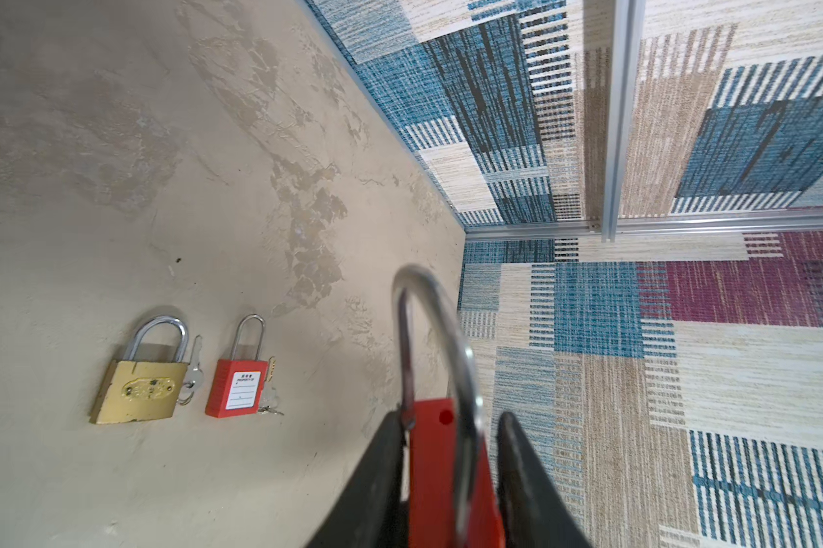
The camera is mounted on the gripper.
[request] Pulling the small red padlock at <239, 374> toward the side edge of the photo it's farthest from: left or right? Answer in JSON.
[reply] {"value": "right"}
[request] Which side edge, left or right, would the brass padlock at <138, 395> leave the frame through if it took the longest horizontal path out? Answer in JSON.
[reply] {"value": "right"}
